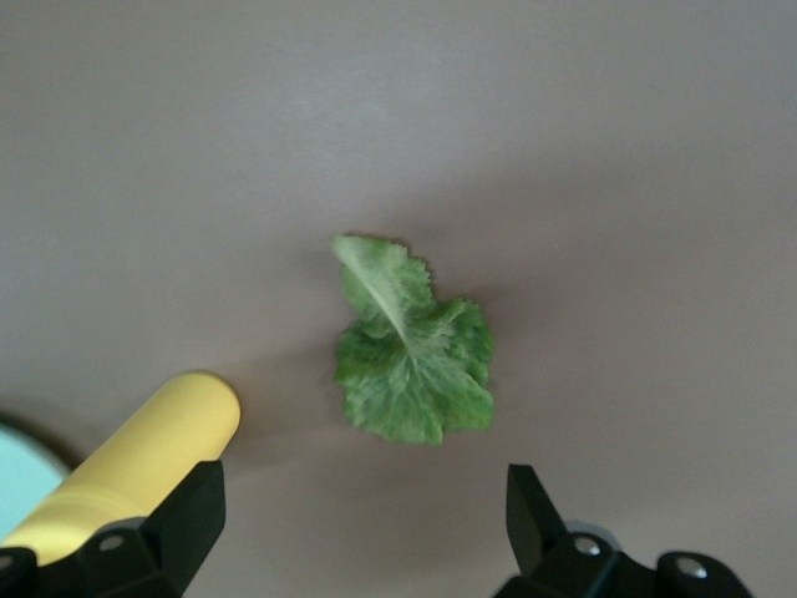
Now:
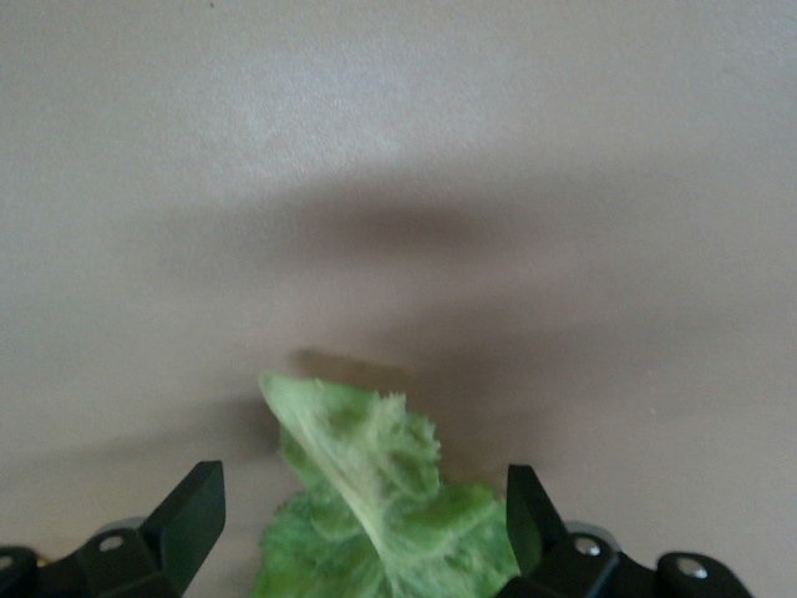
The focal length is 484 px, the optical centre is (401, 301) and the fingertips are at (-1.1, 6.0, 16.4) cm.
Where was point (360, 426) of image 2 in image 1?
[383, 260]
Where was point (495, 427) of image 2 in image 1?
[462, 267]
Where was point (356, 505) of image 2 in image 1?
[386, 308]
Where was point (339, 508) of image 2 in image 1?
[378, 320]
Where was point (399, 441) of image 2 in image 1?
[405, 272]
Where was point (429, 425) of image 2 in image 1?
[421, 263]
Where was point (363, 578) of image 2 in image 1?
[396, 360]
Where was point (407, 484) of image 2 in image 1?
[413, 297]
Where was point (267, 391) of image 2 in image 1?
[332, 244]
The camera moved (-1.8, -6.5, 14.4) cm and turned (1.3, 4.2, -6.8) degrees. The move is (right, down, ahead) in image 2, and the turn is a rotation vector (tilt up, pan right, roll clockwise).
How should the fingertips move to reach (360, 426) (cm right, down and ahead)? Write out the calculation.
In image 1: (383, 260)
Lens distortion: small
With the camera's turn undone = (383, 260) rotated by (-1.3, -4.2, 6.8) degrees = (352, 267)
Parallax in y = 267 - 426 = -159 px
Pixels from centre = 267 - 301 = -34 px
Depth = (focal length * move down - pixels from centre * move ahead) / parallax = (484 * (-6.5) - (-34) * 14.4) / (-159) = (-3146 - (-489.6)) / (-159) = -2656.4 / (-159) = 16.7 cm
Right of the camera = (x - centre x) * depth / focal length = (360 - 401) * 16.7 / 484 = -1.4 cm
Down from the camera = (y - centre y) * depth / focal length = (426 - 301) * 16.7 / 484 = 4.3 cm
From the fingertips = (right, down, depth) - fingertips = (-1.4, 4.3, 16.7) - (-1.1, 6.0, 16.4) = (-0.3, -1.7, 0.3) cm
If I closed now, would that point be between the fingertips? maybe
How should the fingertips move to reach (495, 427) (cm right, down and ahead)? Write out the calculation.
In image 1: (462, 267)
Lens distortion: small
With the camera's turn undone = (462, 267) rotated by (-1.3, -4.2, 6.8) degrees = (429, 283)
Parallax in y = 283 - 427 = -144 px
Pixels from centre = 283 - 301 = -18 px
Depth = (focal length * move down - pixels from centre * move ahead) / parallax = (484 * (-6.5) - (-18) * 14.4) / (-144) = (-3146 - (-259.2)) / (-144) = -2886.8 / (-144) = 20.0 cm
Right of the camera = (x - centre x) * depth / focal length = (495 - 401) * 20.0 / 484 = 3.9 cm
Down from the camera = (y - centre y) * depth / focal length = (427 - 301) * 20.0 / 484 = 5.2 cm
From the fingertips = (right, down, depth) - fingertips = (3.9, 5.2, 20.0) - (-1.1, 6.0, 16.4) = (5.0, -0.8, 3.6) cm
If I closed now, would that point be between the fingertips? no
